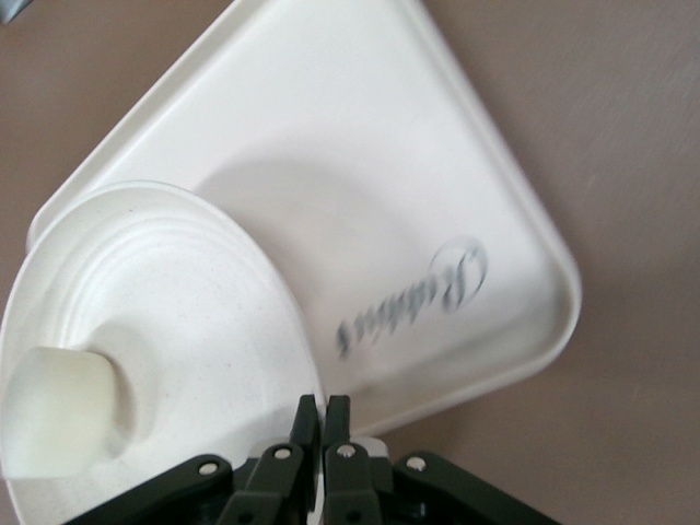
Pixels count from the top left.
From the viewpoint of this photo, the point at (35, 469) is 7.4 in away.
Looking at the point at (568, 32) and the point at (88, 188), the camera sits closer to the point at (568, 32).
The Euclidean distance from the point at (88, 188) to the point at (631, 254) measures 12.4 in.
